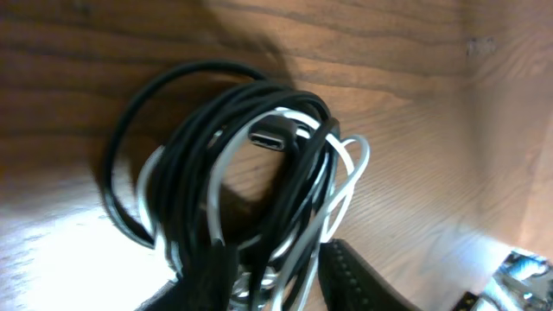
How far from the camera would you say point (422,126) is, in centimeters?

26.0

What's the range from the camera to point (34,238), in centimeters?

9.8

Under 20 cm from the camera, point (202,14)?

yes

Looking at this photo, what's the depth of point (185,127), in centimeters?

11.3

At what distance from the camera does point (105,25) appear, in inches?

3.8

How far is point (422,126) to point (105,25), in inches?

10.0

